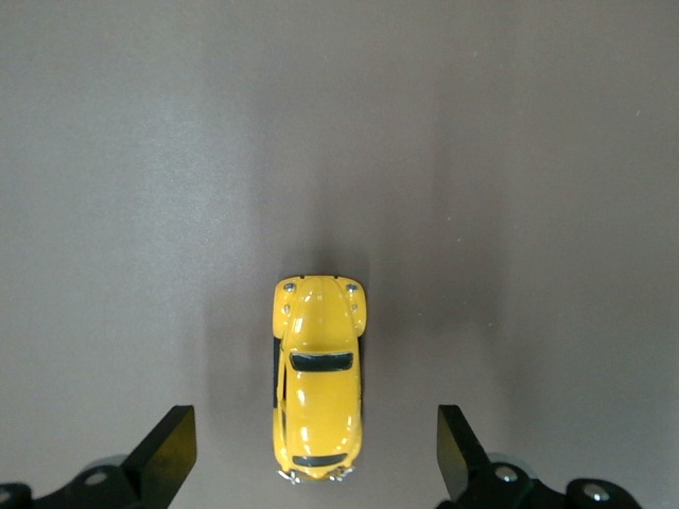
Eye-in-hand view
Taking depth into account, the car located at <317, 381> and the spot at <349, 461> are 52 millimeters apart.
From the look of it, the car located at <317, 381> is 192 millimeters from the camera.
The distance between the lens and the spot at <349, 461> is 210 millimeters.
Relative to the camera, the spot at <626, 103> is deeper than the spot at <61, 202> by 38 millimeters.
